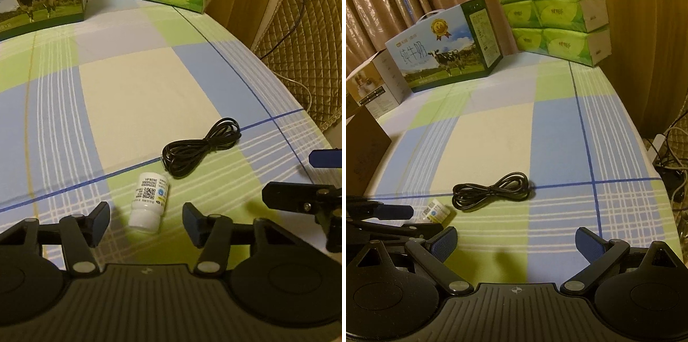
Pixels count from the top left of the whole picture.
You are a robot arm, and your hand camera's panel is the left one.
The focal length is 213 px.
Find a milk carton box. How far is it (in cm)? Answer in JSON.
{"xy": [15, 7], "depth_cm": 26.9}
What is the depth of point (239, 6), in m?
0.57
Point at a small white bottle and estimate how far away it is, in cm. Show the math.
Position in the image: (150, 201)
Opposite edges: (133, 198), (165, 207)
Span in the image = √((165 - 133)² + (207 - 198)²) = 33 px
Actual span ≈ 2.7 cm
Depth = focal length · actual span / span in the image = 213 · 2.7 / 33 = 17.4 cm
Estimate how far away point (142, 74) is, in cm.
26.7
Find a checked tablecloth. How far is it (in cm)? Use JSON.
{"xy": [123, 87], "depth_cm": 25.5}
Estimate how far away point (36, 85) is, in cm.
25.3
